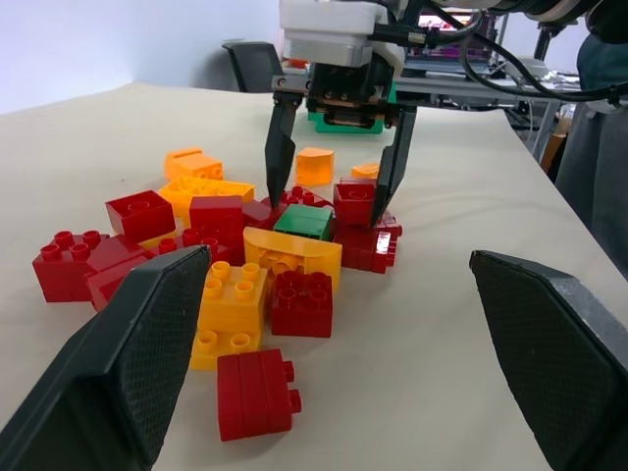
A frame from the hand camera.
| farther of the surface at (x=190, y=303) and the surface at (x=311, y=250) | The surface at (x=311, y=250). |
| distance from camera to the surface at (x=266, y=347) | 17.5cm. |
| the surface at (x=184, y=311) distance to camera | 8.4cm. |
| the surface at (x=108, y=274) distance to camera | 17.4cm. |
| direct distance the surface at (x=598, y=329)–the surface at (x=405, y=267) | 17.4cm. |
